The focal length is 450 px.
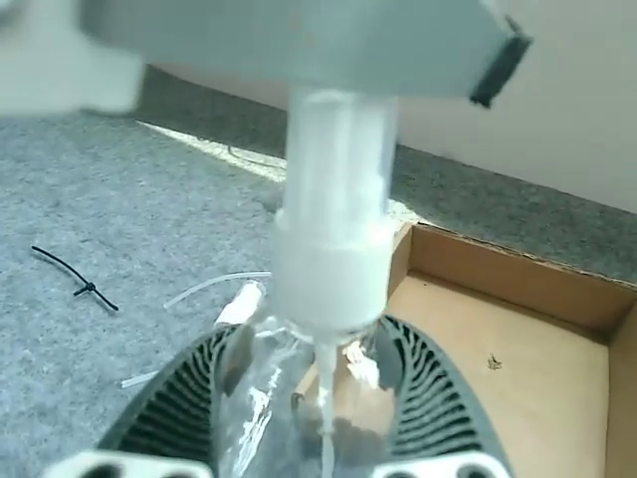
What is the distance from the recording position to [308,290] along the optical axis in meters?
0.095

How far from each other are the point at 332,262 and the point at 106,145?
1.573 ft

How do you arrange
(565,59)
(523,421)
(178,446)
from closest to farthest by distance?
(178,446) → (523,421) → (565,59)

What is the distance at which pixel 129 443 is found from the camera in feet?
0.244

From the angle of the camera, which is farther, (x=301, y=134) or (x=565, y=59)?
(x=565, y=59)

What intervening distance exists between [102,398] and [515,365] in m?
0.241

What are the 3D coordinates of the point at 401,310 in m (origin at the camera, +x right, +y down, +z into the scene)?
(0.049, 0.048, 0.305)

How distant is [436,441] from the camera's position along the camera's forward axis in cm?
8.2

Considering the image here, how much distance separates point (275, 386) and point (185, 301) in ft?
0.765

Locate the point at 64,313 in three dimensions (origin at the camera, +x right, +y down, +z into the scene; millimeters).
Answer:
(-178, 49, 303)

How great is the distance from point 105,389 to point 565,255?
1.108ft

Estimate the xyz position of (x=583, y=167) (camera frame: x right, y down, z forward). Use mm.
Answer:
(230, -65, 408)

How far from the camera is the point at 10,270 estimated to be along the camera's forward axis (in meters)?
0.335

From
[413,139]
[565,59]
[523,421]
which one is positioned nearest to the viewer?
[523,421]

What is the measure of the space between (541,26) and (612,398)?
0.953 feet

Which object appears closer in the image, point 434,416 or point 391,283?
point 434,416

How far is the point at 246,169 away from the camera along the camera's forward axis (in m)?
0.454

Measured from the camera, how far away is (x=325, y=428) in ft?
0.310

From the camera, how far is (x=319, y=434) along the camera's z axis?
9.4 cm

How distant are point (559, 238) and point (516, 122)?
0.391ft

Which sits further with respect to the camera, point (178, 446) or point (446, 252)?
point (446, 252)

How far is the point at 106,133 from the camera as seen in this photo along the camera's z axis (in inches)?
20.18

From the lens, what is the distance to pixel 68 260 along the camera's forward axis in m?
0.344
